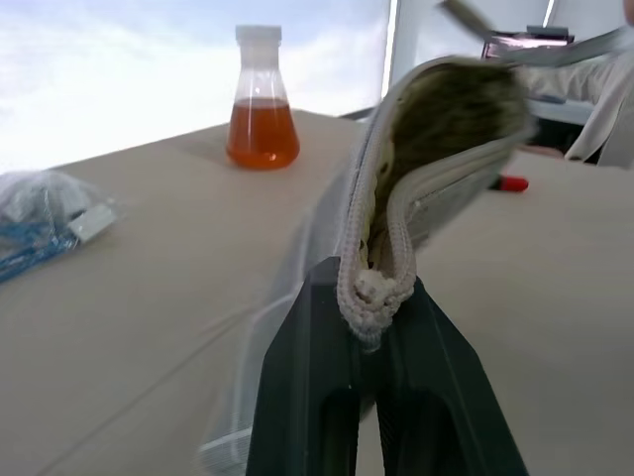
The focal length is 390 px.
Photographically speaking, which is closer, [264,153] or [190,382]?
[190,382]

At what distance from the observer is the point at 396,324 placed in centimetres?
6.3

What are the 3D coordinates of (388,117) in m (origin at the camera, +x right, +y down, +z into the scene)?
(0.018, -0.032, 0.101)

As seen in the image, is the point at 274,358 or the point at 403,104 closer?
the point at 274,358

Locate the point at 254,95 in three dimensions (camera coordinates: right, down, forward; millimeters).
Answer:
(-82, -182, 494)

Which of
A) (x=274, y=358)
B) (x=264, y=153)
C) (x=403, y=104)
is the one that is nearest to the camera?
(x=274, y=358)

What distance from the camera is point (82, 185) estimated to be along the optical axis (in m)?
0.390

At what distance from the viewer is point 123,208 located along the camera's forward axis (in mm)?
426

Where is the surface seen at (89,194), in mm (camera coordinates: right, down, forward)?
(-228, -44, 385)

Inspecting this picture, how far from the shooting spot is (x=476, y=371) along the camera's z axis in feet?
0.198

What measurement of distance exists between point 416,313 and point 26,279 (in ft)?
1.156

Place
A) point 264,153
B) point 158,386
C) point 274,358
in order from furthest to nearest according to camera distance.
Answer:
point 264,153, point 158,386, point 274,358

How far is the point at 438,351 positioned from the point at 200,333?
0.223 metres

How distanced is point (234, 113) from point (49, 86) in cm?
34.7

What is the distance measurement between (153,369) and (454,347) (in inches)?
8.46

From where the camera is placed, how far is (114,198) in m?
0.444

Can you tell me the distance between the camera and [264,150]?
0.521 m

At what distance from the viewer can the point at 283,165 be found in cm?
54.3

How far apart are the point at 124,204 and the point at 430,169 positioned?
415 millimetres

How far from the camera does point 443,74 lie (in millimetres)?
116

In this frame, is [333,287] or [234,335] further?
[234,335]

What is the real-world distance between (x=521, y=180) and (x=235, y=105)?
37.3 cm

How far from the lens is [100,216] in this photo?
368mm
